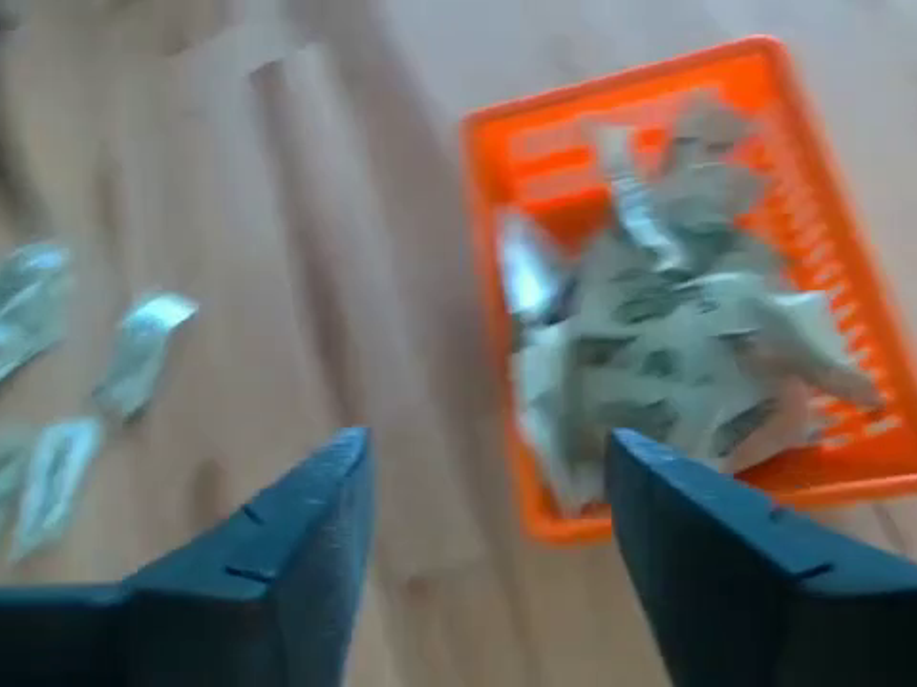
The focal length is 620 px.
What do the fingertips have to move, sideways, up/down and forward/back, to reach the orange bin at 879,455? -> Right by 116 mm, then down by 36 mm, then forward by 59 mm
